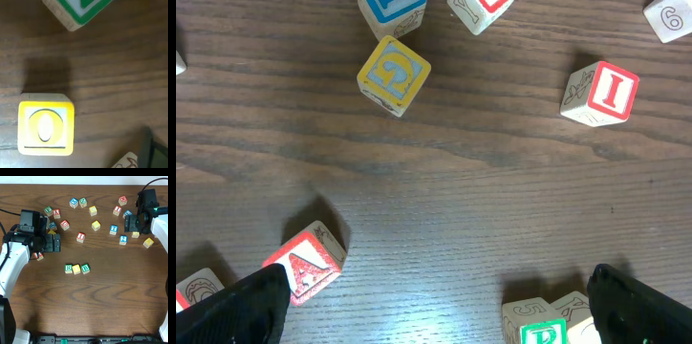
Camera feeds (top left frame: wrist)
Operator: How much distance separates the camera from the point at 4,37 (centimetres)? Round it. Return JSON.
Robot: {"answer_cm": 16}
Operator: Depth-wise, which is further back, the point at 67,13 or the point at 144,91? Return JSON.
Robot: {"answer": "point at 144,91"}
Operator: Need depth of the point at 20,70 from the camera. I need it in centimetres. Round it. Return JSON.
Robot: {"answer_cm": 16}
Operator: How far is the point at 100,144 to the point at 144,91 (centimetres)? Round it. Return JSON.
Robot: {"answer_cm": 5}
